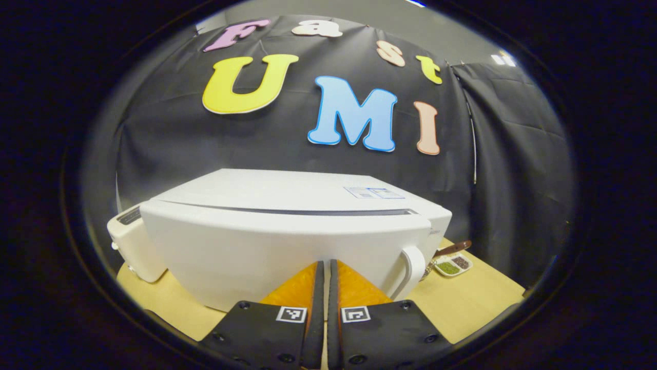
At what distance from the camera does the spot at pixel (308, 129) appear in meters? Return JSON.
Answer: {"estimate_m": 0.530}
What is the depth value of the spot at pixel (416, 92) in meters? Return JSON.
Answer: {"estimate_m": 0.632}
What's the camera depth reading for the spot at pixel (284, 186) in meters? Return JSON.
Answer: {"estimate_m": 0.259}
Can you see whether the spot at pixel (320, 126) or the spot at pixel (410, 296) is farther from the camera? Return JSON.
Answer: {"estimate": "spot at pixel (320, 126)"}
